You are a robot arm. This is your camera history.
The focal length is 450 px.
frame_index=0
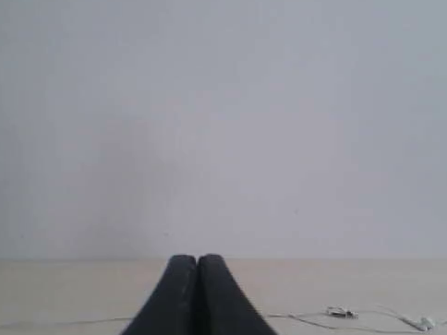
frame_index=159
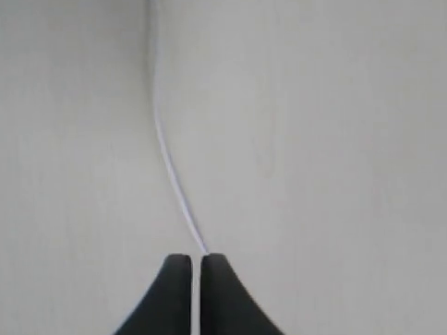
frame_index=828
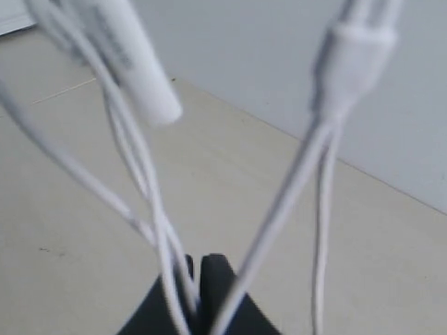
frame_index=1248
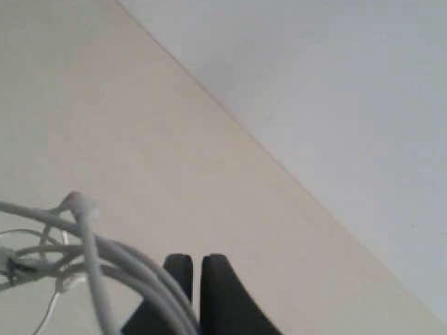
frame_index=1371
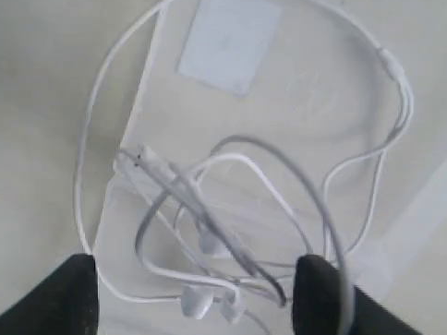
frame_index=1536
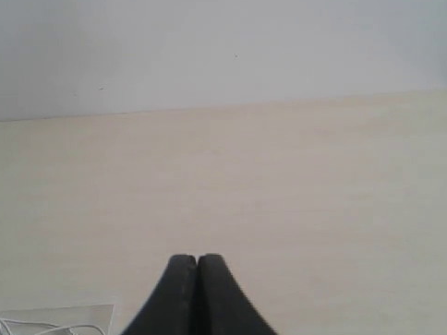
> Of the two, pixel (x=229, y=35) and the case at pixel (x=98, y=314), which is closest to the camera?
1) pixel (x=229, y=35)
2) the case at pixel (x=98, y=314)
2
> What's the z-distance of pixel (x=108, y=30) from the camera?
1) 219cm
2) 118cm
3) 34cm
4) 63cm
4
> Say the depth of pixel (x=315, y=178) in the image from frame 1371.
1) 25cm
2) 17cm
2
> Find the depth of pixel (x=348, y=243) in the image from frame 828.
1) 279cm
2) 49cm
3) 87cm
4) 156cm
2
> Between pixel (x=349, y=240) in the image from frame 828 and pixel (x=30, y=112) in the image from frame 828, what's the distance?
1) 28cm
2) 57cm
2
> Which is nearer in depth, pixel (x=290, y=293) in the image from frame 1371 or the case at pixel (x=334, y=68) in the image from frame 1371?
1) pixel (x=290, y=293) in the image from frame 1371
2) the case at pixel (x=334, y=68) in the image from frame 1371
2
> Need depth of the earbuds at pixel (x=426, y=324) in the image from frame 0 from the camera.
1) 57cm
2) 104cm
1
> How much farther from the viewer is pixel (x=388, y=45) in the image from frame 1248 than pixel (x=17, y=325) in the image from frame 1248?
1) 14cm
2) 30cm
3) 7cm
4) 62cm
3
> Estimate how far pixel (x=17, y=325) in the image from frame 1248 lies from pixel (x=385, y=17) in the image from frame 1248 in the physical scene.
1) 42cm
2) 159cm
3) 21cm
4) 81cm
1
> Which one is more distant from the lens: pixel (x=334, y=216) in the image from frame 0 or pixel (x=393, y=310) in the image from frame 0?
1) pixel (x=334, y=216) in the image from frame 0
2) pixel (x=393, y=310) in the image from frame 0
1
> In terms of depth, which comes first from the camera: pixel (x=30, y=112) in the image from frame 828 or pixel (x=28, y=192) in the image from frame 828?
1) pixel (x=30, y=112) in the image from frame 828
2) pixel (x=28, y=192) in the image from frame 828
2
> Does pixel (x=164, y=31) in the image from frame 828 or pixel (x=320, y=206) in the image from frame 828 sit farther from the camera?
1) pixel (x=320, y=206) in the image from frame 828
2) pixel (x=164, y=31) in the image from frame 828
2
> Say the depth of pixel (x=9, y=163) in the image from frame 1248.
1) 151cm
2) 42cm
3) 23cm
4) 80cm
2
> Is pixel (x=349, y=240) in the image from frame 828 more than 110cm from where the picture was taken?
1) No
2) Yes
1
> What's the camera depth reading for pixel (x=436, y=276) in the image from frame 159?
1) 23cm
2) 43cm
1
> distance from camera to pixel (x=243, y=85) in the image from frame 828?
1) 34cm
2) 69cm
2
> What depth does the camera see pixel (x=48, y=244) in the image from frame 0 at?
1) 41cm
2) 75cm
2
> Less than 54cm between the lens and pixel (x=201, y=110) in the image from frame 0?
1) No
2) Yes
1
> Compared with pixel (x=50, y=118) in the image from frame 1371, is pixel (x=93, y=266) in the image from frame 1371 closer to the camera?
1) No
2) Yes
2
